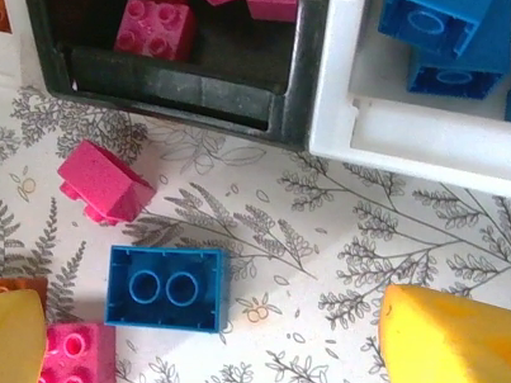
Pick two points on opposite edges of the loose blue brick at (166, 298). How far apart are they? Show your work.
True size: about 3.2 cm
Endpoints: (164, 328), (170, 247)
Apparent size = sqrt((170 - 164)^2 + (328 - 247)^2) = 81 px
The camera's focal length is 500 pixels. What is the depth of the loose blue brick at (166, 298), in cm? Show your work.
Depth = focal length * true size / apparent size = 500 * 3.2 / 81 = 19.8 cm
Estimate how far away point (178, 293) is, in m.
0.20
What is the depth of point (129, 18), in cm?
23.3
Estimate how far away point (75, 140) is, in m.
0.25
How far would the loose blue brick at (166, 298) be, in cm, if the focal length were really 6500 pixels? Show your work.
Depth = focal length * true size / apparent size = 6500 * 3.2 / 81 = 256.8 cm
